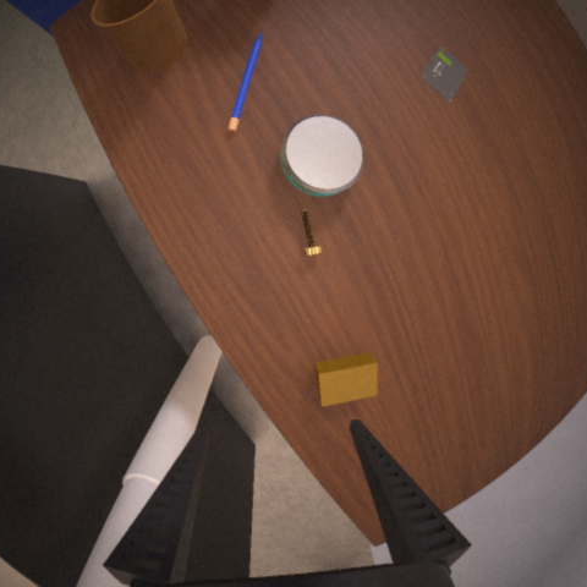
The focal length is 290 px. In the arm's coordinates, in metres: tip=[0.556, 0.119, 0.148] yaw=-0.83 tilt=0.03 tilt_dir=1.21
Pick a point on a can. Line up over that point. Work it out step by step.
Can: at (322, 155)
Going straight down, the gripper lands at: (272, 312)
Offset right in the image ≈ 0.046 m
Offset up in the image ≈ 0.168 m
Image right, in the arm's axes = (cos(yaw), sin(yaw)) = (cos(-0.83), sin(-0.83)) = (0.675, -0.738)
Image up, in the arm's axes = (-sin(yaw), cos(yaw)) = (0.738, 0.675)
Move = offset right × image right + offset up × image up = 0.046 × (0.675, -0.738) + 0.168 × (0.738, 0.675) = (0.155, 0.079) m
Goal = tip + move = (0.556, 0.119) + (0.155, 0.079) = (0.711, 0.198) m
Length of the move = √(0.155² + 0.079²) = 0.174 m
Already lined up (within 0.02 m)? 0.174 ≥ 0.02, so no
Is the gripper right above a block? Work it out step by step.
Block: at (346, 378)
Going straight down, the gripper lands at: (272, 312)
Offset right in the image ≈ 0.086 m
Offset up in the image ≈ -0.070 m
Image right, in the arm's axes = (cos(yaw), sin(yaw)) = (cos(-0.83), sin(-0.83)) = (0.675, -0.738)
Image up, in the arm's axes = (-sin(yaw), cos(yaw)) = (0.738, 0.675)
Move = offset right × image right + offset up × image up = 0.086 × (0.675, -0.738) + (-0.070) × (0.738, 0.675) = (0.006, -0.111) m
Goal = tip + move = (0.556, 0.119) + (0.006, -0.111) = (0.562, 0.008) m
Length of the move = √(0.006² + (-0.111)²) = 0.111 m
Lined up (within 0.02 m)? 0.111 ≥ 0.02, so no
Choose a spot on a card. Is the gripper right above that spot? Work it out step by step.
Card: at (444, 73)
Going straight down, the gripper lands at: (272, 312)
Offset right in the image ≈ 0.232 m
Offset up in the image ≈ 0.327 m
Image right, in the arm's axes = (cos(yaw), sin(yaw)) = (cos(-0.83), sin(-0.83)) = (0.675, -0.738)
Image up, in the arm's axes = (-sin(yaw), cos(yaw)) = (0.738, 0.675)
Move = offset right × image right + offset up × image up = 0.232 × (0.675, -0.738) + 0.327 × (0.738, 0.675) = (0.398, 0.050) m
Goal = tip + move = (0.556, 0.119) + (0.398, 0.050) = (0.954, 0.169) m
Length of the move = √(0.398² + 0.050²) = 0.401 m
Lined up (within 0.02 m)? 0.401 ≥ 0.02, so no
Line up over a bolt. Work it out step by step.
Bolt: at (310, 236)
Going straight down, the gripper lands at: (272, 312)
Offset right in the image ≈ 0.038 m
Offset up in the image ≈ 0.086 m
Image right, in the arm's axes = (cos(yaw), sin(yaw)) = (cos(-0.83), sin(-0.83)) = (0.675, -0.738)
Image up, in the arm's axes = (-sin(yaw), cos(yaw)) = (0.738, 0.675)
Move = offset right × image right + offset up × image up = 0.038 × (0.675, -0.738) + 0.086 × (0.738, 0.675) = (0.089, 0.030) m
Goal = tip + move = (0.556, 0.119) + (0.089, 0.030) = (0.645, 0.149) m
Length of the move = √(0.089² + 0.030²) = 0.094 m
Already lined up (within 0.02 m)? 0.094 ≥ 0.02, so no
